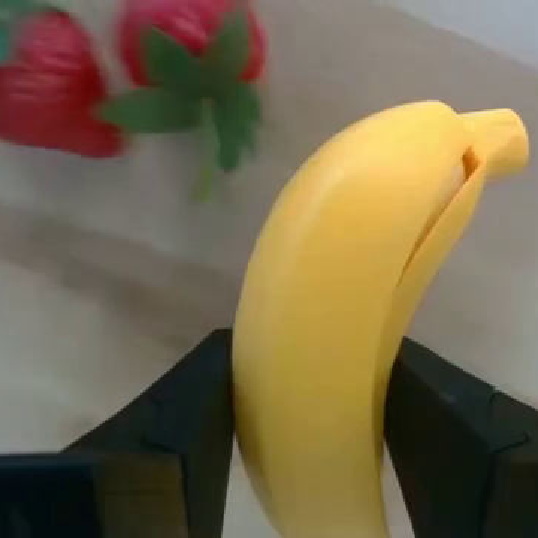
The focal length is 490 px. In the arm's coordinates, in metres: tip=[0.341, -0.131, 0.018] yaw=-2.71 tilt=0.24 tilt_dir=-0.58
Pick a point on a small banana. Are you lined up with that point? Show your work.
Small banana: at (354, 344)
Where the gripper would land: (316, 349)
Offset right in the picture ~ 0.007 m
Offset up in the picture ~ 0.010 m
Picture right, in the arm's axes = (cos(yaw), sin(yaw)) = (cos(-2.71), sin(-2.71)) = (-0.908, -0.418)
Picture up, in the arm's axes = (-sin(yaw), cos(yaw)) = (0.418, -0.908)
Move = offset right * picture right + offset up * picture up = 0.007 * (-0.908, -0.418) + 0.010 * (0.418, -0.908) = (-0.002, -0.012) m
Target = tip + move = (0.341, -0.131) + (-0.002, -0.012) = (0.339, -0.143) m
Distance to move = sqrt((-0.002)**2 + (-0.012)**2) = 0.012 m
Lined up (within 0.02 m)? 0.012 < 0.02, so yes
